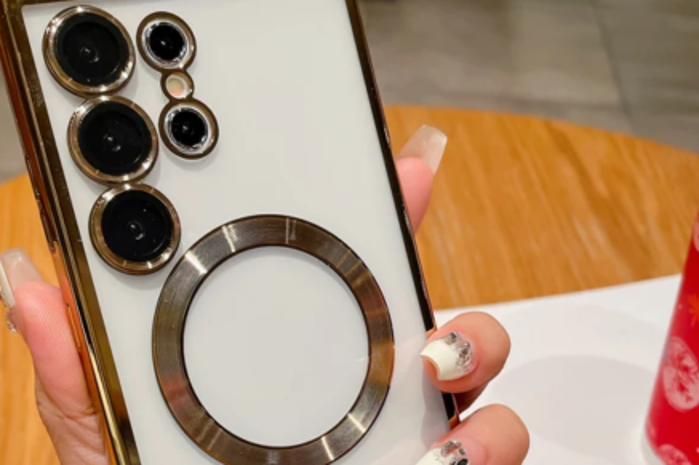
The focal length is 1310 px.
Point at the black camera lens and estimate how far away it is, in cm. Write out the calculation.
Location: (88, 50)
Edge pixels: (50, 24), (128, 75)
Size in the image = √((128 − 50)² + (75 − 24)²) = 93 px
Real size ≈ 2.0 cm
Distance = focal length × real size ÷ size in the image = 1310 × 2.0 ÷ 93 = 28.2 cm
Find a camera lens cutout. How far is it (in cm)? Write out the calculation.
Location: (135, 229)
Edge pixels: (96, 202), (173, 254)
Size in the image = √((173 − 96)² + (254 − 202)²) = 93 px
Real size ≈ 2.0 cm
Distance = focal length × real size ÷ size in the image = 1310 × 2.0 ÷ 93 = 28.2 cm
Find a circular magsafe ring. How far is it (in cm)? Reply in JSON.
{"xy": [175, 344], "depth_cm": 28.1}
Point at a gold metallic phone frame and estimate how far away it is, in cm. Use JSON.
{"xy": [104, 360], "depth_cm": 27.3}
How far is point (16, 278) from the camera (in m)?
0.301
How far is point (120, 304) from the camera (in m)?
0.278
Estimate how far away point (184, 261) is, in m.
0.284
